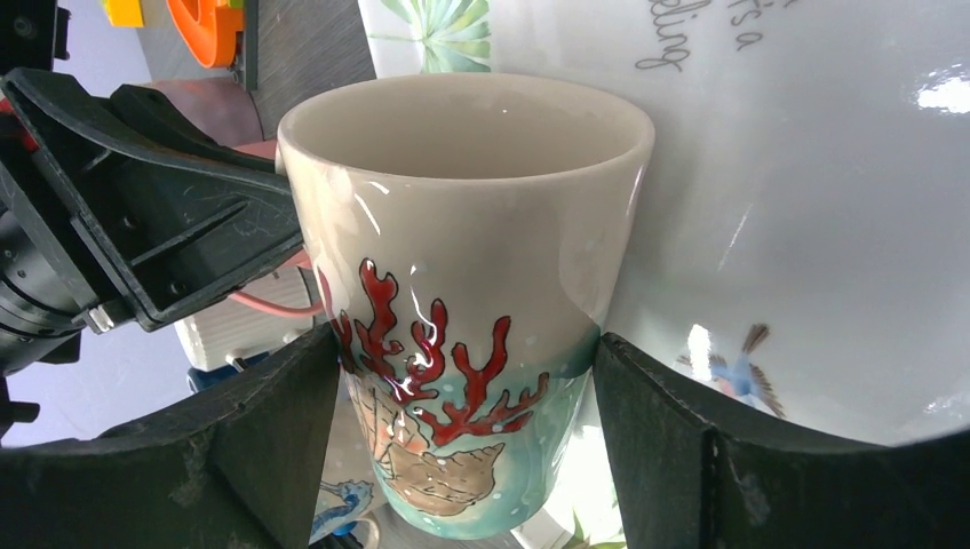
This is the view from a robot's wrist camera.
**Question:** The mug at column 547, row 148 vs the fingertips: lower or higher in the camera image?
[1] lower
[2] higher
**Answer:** 2

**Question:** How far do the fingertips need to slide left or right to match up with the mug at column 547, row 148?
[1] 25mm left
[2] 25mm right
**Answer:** 2

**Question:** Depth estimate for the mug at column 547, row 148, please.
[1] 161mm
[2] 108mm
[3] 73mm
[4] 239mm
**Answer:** 1

